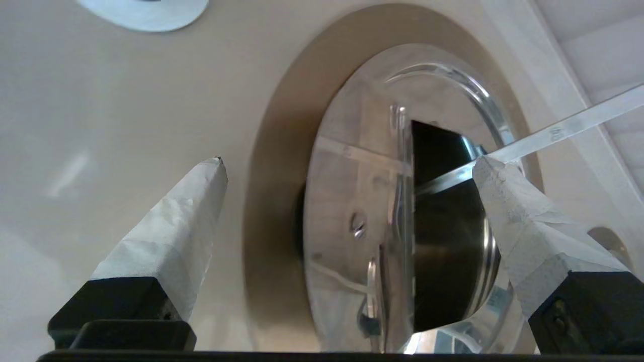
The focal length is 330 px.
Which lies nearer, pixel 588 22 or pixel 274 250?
pixel 274 250

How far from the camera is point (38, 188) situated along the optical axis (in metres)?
0.106

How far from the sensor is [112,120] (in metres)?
0.121

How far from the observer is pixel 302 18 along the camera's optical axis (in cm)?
17.5

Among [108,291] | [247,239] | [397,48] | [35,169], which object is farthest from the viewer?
[397,48]

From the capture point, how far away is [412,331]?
197 millimetres

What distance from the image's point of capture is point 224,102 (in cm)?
14.6

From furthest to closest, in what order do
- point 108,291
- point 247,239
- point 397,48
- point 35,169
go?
1. point 397,48
2. point 247,239
3. point 35,169
4. point 108,291

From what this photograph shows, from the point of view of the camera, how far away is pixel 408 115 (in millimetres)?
216

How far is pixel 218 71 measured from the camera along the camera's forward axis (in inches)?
5.74

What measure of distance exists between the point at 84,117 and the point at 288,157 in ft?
0.270

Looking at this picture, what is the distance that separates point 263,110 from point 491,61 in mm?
228

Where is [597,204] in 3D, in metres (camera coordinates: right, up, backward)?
(0.340, -0.024, -0.401)

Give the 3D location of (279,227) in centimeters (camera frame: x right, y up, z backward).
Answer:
(-2.0, -2.0, -15.5)

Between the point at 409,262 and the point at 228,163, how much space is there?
4.89 inches

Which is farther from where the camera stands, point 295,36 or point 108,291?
point 295,36

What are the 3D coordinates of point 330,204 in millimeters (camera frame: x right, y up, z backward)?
(4, -10, -172)

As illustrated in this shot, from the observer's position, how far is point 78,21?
117 millimetres

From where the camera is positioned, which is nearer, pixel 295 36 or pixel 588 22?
pixel 295 36

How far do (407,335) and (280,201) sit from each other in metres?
0.114

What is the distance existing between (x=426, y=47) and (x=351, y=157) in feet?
0.366

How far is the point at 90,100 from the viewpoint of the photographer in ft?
0.384
